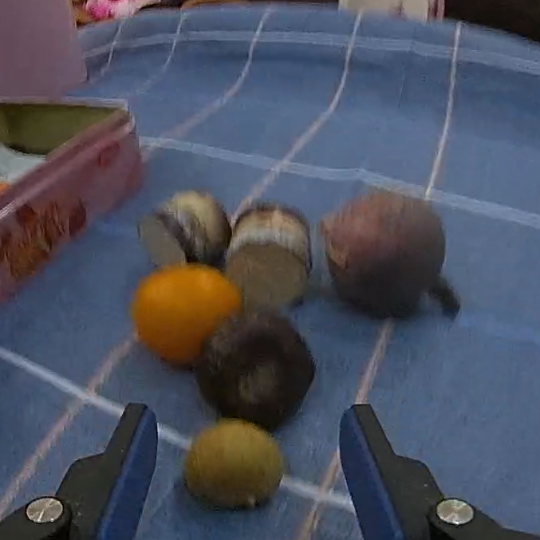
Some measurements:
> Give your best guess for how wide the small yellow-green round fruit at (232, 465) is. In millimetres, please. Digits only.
27
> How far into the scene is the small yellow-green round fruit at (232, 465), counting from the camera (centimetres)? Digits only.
12.4
